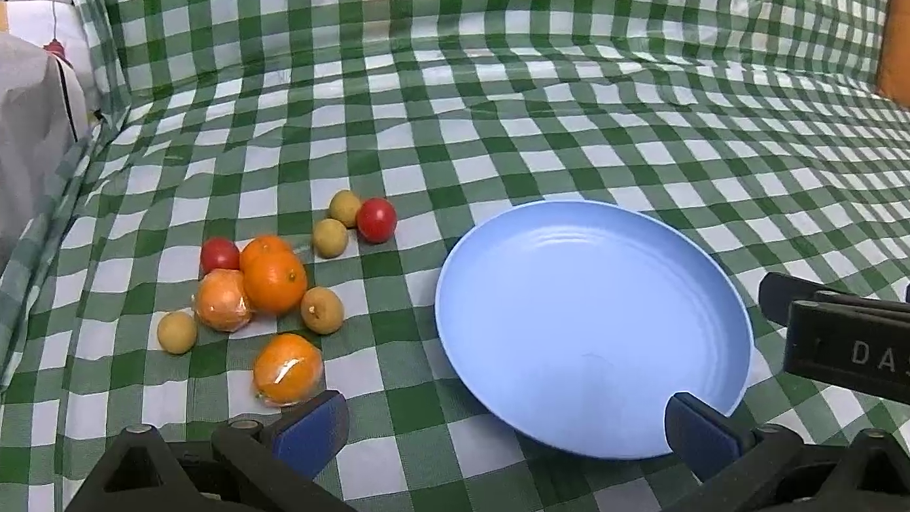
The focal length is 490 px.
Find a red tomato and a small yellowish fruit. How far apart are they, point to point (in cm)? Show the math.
Red tomato: at (376, 218), depth ≈ 33.5 cm
Small yellowish fruit: at (321, 306), depth ≈ 27.0 cm
Difference in the image plane ≈ 6.1 cm
Depth difference = 33.5 − 27.0 = 6.5 cm
Distance = √(difference in the image plane² + depth difference²) = √(6.1² + 6.5²) = 8.9 cm
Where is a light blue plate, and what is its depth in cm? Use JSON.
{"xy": [576, 315], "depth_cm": 30.9}
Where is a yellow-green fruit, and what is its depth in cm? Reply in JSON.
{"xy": [176, 330], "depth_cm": 24.3}
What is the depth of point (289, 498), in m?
0.066
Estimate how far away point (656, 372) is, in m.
0.284
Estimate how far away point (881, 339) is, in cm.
10.8
